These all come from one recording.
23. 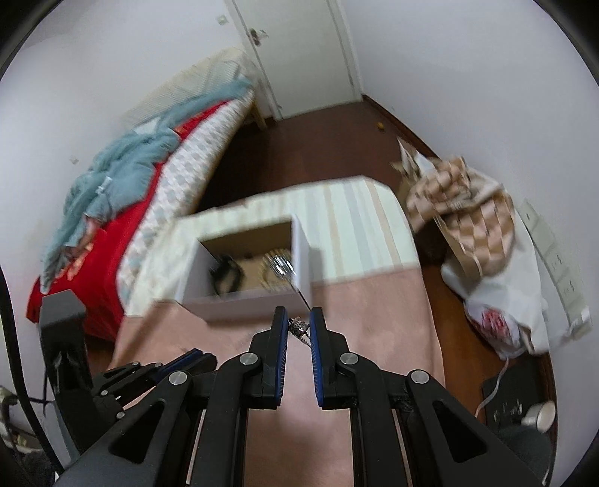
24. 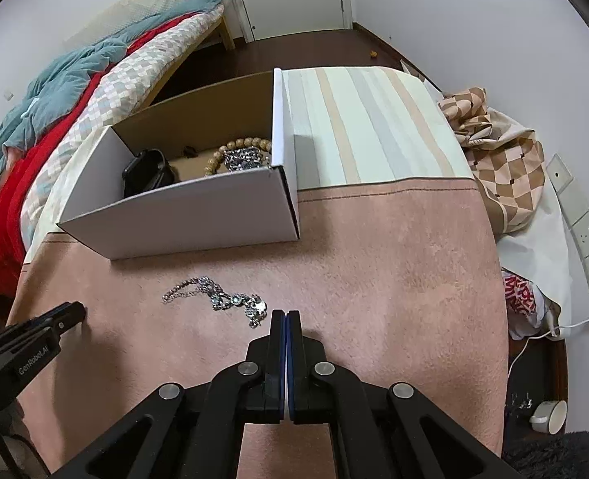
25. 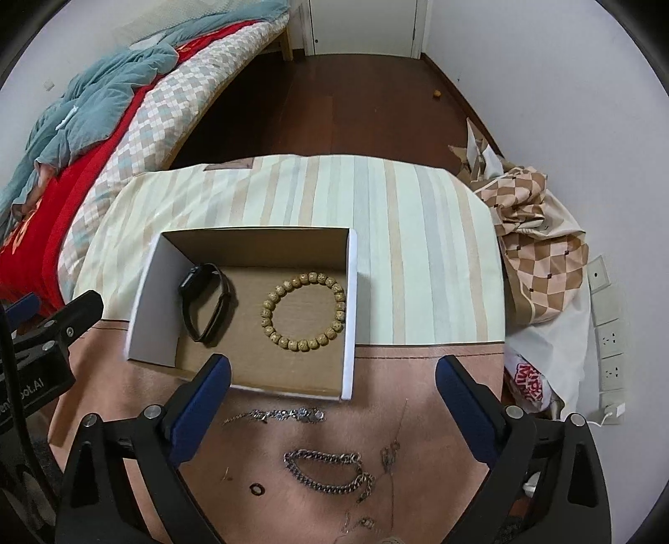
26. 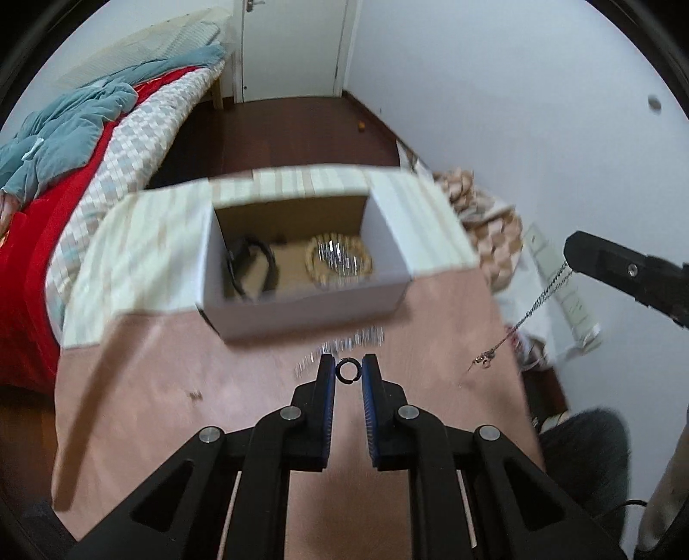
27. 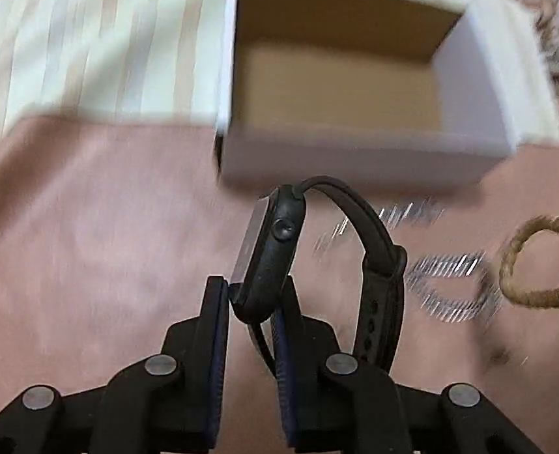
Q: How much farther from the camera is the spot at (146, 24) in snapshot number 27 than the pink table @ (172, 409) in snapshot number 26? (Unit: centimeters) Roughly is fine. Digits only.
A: 6
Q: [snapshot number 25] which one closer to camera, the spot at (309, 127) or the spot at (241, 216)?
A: spot at (241, 216)
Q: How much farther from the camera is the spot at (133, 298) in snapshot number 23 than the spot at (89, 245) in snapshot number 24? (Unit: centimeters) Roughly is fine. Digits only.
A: 27
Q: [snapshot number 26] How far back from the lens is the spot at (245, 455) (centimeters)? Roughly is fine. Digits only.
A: 6
